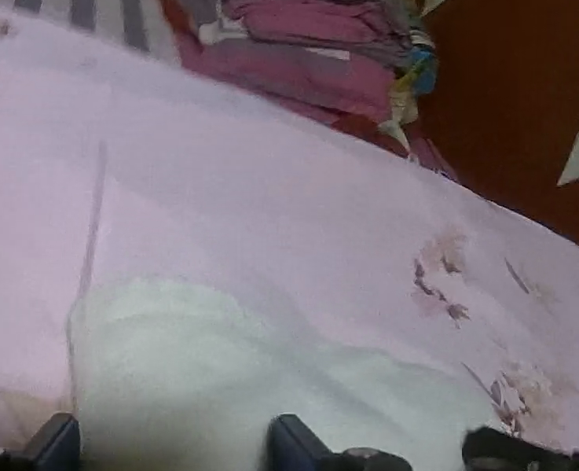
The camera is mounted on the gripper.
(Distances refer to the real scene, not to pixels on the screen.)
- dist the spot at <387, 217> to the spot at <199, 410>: 0.26 metres
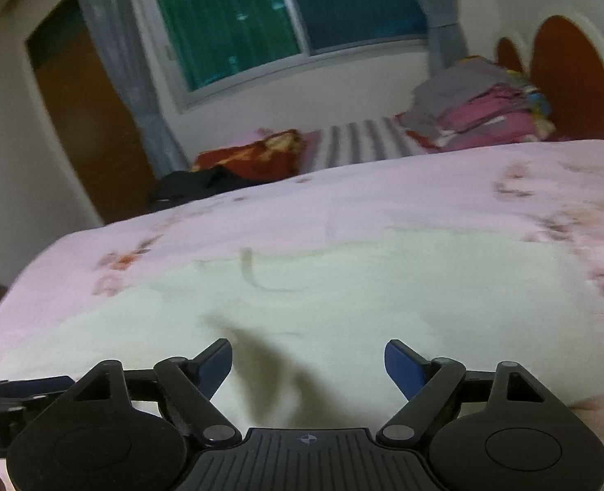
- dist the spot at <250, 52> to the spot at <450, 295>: 1.87 metres
